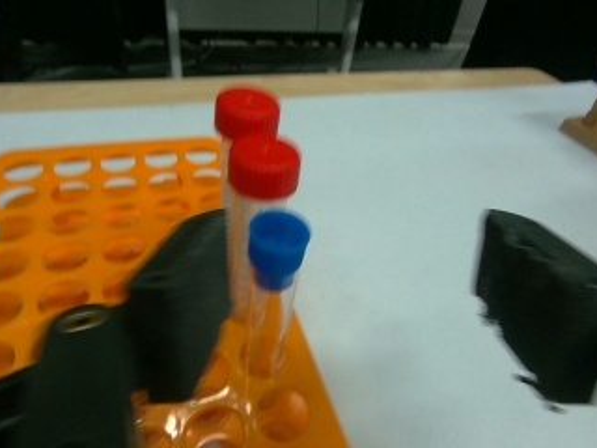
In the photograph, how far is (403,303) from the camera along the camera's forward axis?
9.33 inches

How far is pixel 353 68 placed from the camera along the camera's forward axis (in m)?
2.127

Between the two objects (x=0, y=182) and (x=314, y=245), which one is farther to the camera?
(x=314, y=245)

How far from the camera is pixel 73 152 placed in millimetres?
227

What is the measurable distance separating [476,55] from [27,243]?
1.617 meters

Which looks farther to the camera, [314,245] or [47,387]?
[314,245]

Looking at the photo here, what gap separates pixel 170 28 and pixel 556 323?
1.701 m

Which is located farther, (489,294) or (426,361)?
(426,361)

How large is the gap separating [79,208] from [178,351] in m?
0.153

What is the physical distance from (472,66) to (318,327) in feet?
5.086

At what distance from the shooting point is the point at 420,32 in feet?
7.838

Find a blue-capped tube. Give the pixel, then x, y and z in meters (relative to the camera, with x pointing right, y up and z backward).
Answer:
(278, 245), at (-0.005, -0.006, -0.106)

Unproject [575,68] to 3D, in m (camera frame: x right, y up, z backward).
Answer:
(0.801, 0.451, -1.126)

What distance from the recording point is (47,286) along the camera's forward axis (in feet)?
0.528

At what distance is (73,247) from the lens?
0.179m

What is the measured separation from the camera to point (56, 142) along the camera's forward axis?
1.015ft

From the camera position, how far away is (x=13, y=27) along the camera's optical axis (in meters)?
1.624

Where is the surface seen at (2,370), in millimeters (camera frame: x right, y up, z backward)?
(-100, -49, -140)
